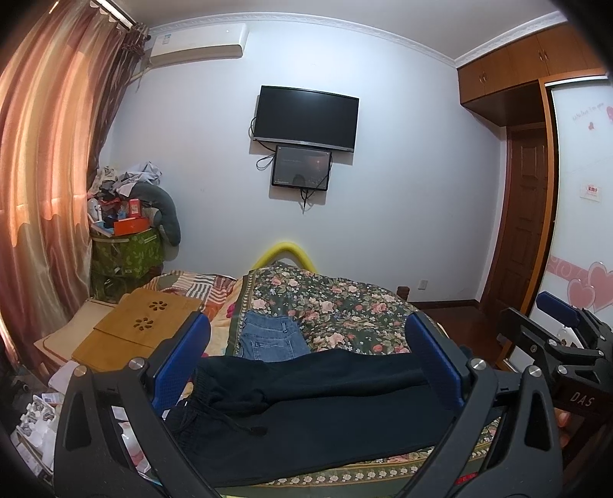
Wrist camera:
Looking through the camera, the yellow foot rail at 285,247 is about 1.8 m away.
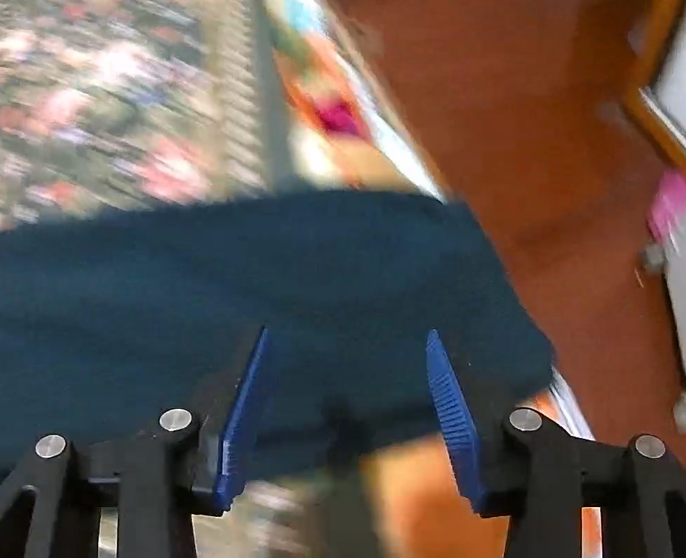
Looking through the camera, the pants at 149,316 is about 0.2 m away.
